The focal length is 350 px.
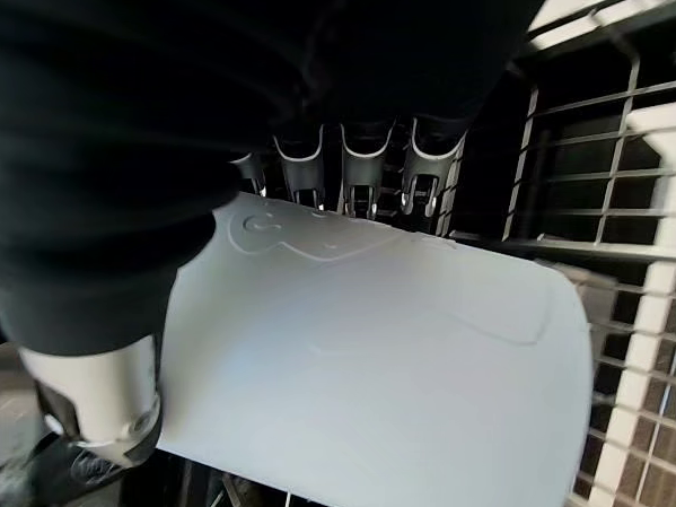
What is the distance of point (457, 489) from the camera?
0.299 feet

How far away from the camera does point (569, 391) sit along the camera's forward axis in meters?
0.097

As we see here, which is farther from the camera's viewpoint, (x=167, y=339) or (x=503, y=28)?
(x=167, y=339)

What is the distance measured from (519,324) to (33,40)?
11.9 cm

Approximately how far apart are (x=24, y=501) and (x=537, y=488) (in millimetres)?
187

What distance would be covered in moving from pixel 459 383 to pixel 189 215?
84 mm

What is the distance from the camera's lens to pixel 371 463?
94 millimetres

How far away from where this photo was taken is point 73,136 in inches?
1.73

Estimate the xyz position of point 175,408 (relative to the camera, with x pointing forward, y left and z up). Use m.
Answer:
(0.099, 0.047, -0.045)

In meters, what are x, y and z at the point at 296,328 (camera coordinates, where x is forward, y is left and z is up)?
(0.103, 0.012, -0.022)

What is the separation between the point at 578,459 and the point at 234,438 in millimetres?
92

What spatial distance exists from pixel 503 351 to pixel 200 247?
88 mm

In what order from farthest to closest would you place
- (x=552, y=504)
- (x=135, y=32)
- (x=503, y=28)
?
1. (x=552, y=504)
2. (x=503, y=28)
3. (x=135, y=32)

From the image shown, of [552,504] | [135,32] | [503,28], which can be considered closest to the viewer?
[135,32]

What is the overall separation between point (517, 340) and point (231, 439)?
8.7cm

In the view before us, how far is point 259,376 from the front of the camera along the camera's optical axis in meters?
0.099

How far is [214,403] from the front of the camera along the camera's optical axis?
98mm

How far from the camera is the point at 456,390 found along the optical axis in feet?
0.326

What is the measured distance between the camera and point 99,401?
0.244 ft

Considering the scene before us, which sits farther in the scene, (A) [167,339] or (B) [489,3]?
(A) [167,339]

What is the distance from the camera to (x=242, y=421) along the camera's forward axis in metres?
0.097

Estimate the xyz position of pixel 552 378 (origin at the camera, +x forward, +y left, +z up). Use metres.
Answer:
(0.099, -0.059, -0.035)

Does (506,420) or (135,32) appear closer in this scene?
(135,32)
